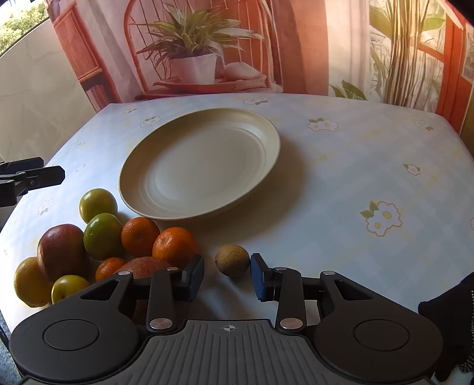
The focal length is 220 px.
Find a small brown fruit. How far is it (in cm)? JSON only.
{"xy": [233, 259], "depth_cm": 13.9}
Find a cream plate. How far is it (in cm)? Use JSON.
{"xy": [201, 159], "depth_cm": 26.7}
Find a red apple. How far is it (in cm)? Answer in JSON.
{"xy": [60, 250], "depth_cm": 16.6}
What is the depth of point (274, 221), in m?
0.20
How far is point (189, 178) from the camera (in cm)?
25.1
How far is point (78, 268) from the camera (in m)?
0.18
